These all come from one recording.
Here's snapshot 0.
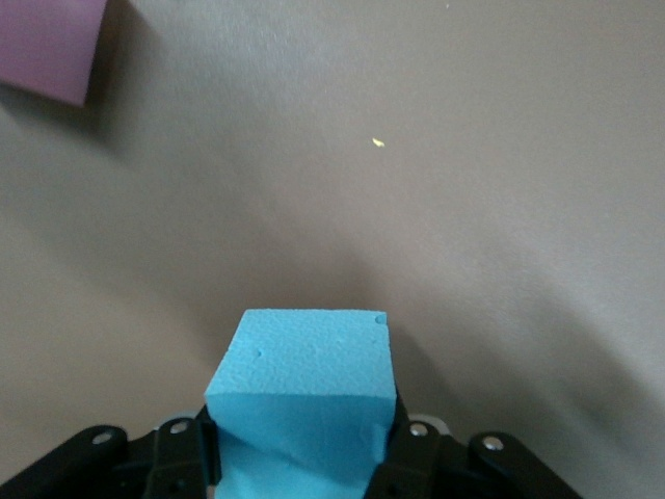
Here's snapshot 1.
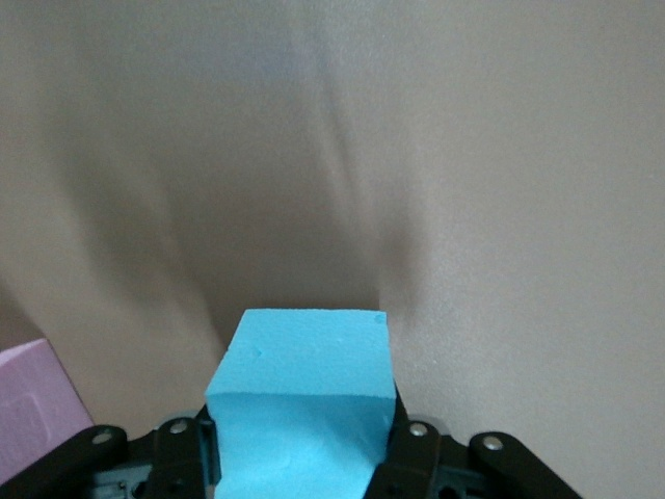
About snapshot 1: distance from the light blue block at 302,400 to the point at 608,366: 5.8in
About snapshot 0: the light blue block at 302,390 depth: 4.7in
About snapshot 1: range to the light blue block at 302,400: 4.6in
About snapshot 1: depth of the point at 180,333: 7.1in
